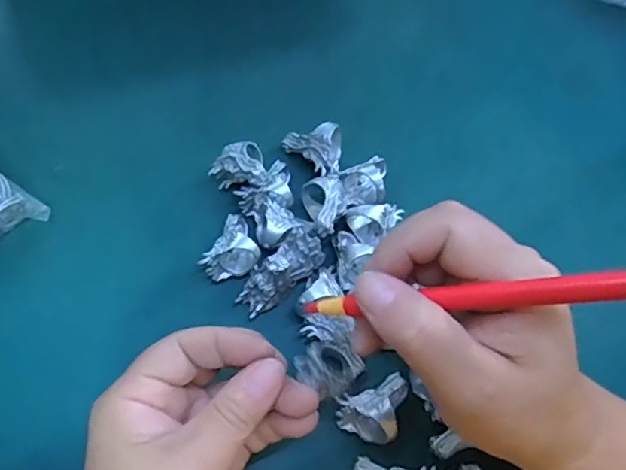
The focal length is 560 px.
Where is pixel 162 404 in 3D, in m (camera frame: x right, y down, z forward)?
(-0.061, 0.068, 0.222)

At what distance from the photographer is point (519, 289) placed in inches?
7.39

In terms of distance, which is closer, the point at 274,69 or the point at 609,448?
the point at 609,448

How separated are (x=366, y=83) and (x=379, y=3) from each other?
0.265ft

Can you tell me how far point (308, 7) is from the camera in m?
0.440

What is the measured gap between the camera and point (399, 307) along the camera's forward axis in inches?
7.59

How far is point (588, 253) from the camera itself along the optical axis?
14.40 inches

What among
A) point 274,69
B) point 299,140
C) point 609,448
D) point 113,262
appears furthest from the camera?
point 274,69

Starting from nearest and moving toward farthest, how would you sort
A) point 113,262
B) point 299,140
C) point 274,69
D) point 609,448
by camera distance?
point 609,448 → point 113,262 → point 299,140 → point 274,69

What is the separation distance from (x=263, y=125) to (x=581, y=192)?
22.3cm

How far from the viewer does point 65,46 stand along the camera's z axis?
0.394 metres

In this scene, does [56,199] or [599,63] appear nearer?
[56,199]

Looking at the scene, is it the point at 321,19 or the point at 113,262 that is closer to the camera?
the point at 113,262

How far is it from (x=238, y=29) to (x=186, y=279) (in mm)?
205

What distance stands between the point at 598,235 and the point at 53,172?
0.351 meters

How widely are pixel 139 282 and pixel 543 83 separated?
0.327 metres

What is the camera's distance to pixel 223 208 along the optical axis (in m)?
0.342

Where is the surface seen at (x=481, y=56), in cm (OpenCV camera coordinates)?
(12.5, -13.4, 42.7)

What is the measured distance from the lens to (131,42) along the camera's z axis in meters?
0.401

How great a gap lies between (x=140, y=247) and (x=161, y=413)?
134 mm

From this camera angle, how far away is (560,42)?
44.1 cm

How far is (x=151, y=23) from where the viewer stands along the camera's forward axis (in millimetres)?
411

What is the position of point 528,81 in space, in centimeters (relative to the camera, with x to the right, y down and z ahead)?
(16.1, -11.5, 42.8)
